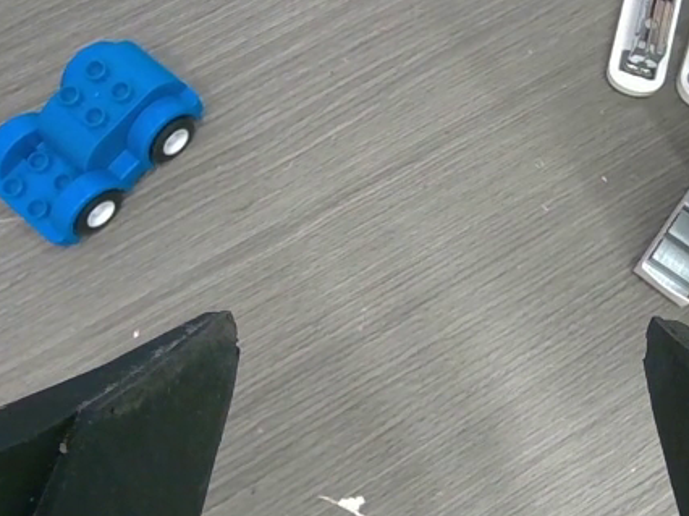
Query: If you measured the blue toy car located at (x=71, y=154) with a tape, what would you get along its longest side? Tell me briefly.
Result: 94mm or so.
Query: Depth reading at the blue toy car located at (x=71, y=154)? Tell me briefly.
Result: The blue toy car located at (x=71, y=154) sits about 307mm away.
